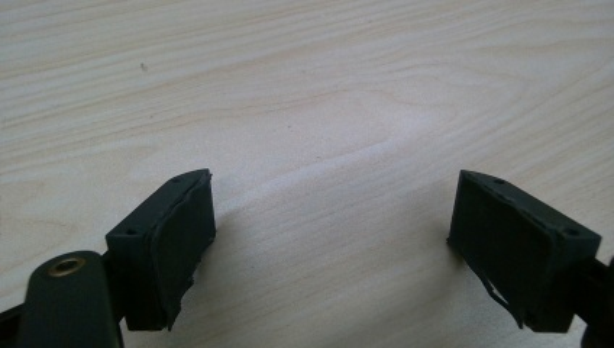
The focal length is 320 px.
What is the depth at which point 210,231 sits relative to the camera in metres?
0.096

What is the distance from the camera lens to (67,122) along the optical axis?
124 millimetres

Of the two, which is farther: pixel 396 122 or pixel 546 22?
pixel 546 22

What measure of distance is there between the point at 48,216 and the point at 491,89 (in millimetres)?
177

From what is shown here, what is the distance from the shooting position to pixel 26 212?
10.7 centimetres

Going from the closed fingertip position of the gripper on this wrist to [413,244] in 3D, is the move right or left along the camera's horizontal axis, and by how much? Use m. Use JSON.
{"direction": "right", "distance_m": 0.025}

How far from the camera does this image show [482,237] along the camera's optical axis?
79 millimetres

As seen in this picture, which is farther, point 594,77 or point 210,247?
point 594,77

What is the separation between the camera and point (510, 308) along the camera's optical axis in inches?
2.80

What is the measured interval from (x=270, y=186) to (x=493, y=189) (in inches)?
2.70

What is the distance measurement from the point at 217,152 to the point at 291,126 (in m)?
0.030

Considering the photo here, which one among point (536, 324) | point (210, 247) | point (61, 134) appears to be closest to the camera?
point (536, 324)

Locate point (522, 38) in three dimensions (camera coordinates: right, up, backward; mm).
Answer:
(103, 65, -149)

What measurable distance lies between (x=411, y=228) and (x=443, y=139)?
0.131ft

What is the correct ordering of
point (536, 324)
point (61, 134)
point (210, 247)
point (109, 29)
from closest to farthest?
1. point (536, 324)
2. point (210, 247)
3. point (61, 134)
4. point (109, 29)

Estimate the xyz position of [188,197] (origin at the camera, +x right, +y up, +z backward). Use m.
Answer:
(-0.029, -0.006, -0.076)

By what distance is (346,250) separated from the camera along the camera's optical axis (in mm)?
102

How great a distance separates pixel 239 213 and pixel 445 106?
93mm

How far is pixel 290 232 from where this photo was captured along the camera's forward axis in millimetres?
104

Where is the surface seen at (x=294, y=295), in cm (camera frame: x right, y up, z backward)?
(-0.4, -3.7, -9.5)

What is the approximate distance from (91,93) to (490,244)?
0.508 feet

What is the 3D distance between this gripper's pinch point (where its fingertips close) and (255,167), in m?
0.030

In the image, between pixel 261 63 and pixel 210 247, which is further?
pixel 261 63

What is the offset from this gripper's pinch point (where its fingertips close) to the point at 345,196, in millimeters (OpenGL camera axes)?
(4, 0, 3)

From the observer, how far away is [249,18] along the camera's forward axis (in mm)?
154

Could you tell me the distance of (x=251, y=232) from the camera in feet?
0.342

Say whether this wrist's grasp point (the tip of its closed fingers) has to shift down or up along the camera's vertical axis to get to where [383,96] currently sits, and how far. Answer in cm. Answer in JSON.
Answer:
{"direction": "up", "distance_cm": 4.0}
